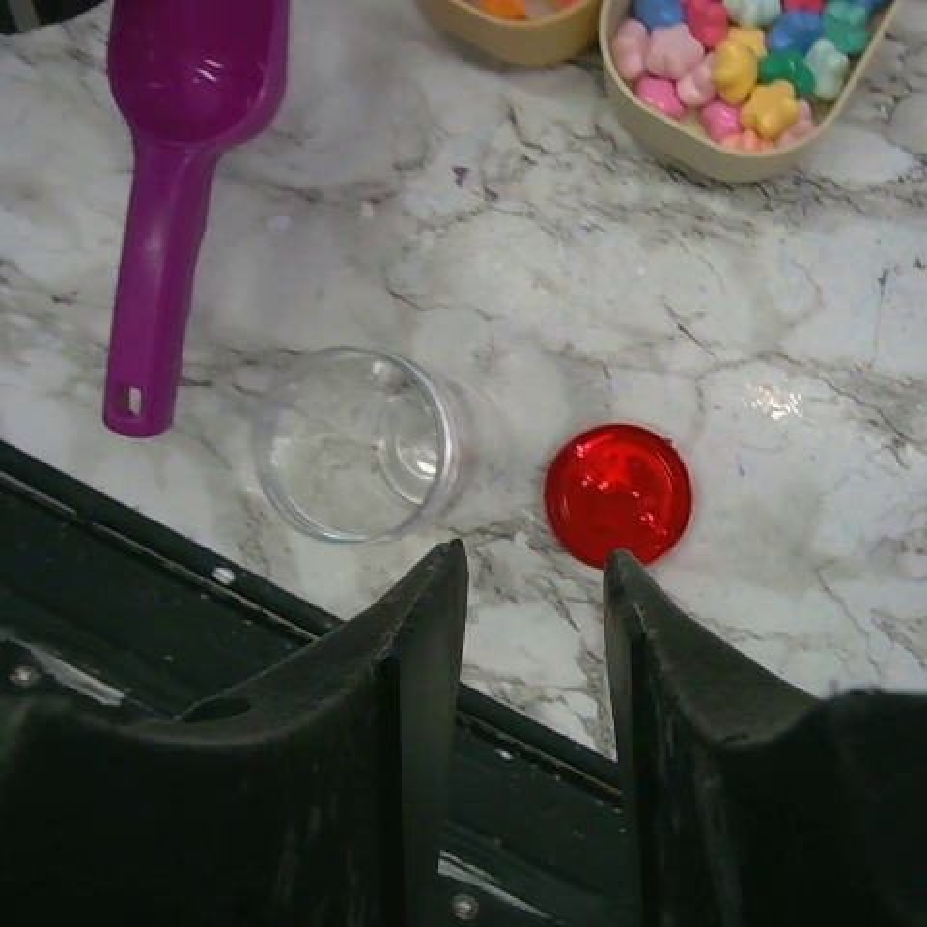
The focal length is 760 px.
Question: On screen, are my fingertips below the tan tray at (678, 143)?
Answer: Yes

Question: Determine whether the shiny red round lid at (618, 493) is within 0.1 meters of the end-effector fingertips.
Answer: No

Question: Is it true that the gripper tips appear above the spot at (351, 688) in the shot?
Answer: Yes

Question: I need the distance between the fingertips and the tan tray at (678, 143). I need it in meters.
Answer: 0.225

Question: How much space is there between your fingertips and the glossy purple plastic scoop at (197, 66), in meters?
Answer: 0.230

